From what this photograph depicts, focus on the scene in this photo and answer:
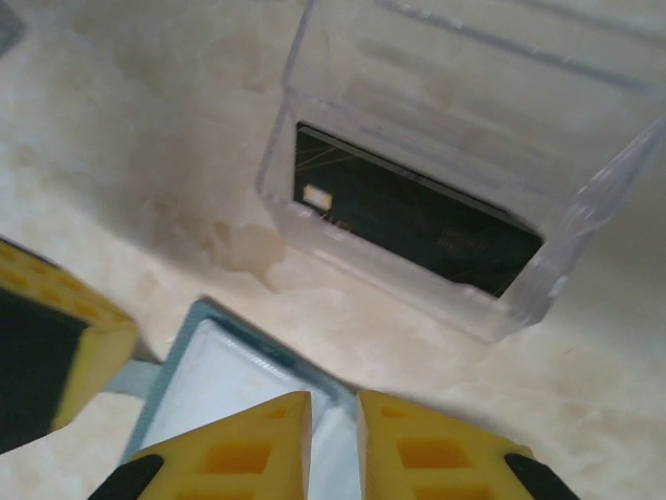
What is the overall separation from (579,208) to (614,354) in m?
0.058

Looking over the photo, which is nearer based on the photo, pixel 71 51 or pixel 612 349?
pixel 612 349

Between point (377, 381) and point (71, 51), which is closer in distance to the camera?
point (377, 381)

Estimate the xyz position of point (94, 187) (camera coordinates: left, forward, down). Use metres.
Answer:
(0.127, 0.218, -0.034)

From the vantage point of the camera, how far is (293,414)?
3.03 inches

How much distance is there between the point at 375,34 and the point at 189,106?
9.6 centimetres

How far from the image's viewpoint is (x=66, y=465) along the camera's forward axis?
22.3 cm

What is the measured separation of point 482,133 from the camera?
169 mm

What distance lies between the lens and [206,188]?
201 millimetres

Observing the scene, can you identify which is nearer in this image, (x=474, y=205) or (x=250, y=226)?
(x=474, y=205)

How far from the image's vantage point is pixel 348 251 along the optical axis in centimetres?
18.3

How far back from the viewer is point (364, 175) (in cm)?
13.9

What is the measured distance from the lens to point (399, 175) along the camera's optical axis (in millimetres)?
133

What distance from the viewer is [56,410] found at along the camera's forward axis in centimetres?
12.1

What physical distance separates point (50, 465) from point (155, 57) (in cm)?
22.9

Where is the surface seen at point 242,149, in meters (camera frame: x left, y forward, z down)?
(0.043, 0.197, -0.048)

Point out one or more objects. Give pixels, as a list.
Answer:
- clear plastic box [436,126]

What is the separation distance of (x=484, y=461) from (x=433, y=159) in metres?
0.134
